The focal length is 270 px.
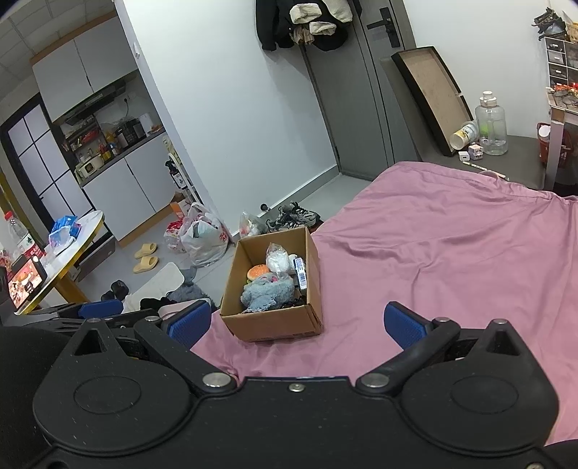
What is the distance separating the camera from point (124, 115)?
7.247 feet

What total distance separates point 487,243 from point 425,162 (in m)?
0.463

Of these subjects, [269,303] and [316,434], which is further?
[269,303]

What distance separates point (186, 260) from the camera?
1.678 metres

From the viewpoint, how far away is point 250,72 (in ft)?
4.315

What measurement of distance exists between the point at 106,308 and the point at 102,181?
2401mm

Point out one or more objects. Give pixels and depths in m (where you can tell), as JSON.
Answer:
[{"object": "blue plush toy", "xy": [266, 292], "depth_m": 0.484}, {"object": "burger-shaped plush", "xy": [258, 271], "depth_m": 0.572}, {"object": "open cardboard box", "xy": [270, 324], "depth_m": 0.433}, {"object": "blue-and-white carton", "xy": [301, 276]}, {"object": "pink sheet", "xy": [452, 252], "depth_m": 0.479}, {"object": "round table", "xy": [60, 259]}]

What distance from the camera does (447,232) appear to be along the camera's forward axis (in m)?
0.521

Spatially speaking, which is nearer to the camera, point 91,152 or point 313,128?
point 313,128

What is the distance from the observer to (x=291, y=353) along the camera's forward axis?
44.7 cm

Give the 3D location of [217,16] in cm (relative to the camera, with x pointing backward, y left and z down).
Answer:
(-105.1, 43.4, -121.5)

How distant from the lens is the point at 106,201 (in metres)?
2.044

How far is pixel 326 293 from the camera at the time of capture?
53.0cm

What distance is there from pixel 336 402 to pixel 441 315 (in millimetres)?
417

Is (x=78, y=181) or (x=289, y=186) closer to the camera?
(x=289, y=186)

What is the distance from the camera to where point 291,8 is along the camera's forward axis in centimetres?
96.6

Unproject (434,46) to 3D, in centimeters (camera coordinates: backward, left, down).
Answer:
(-85.3, -60.7, -84.8)

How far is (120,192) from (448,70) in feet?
8.645
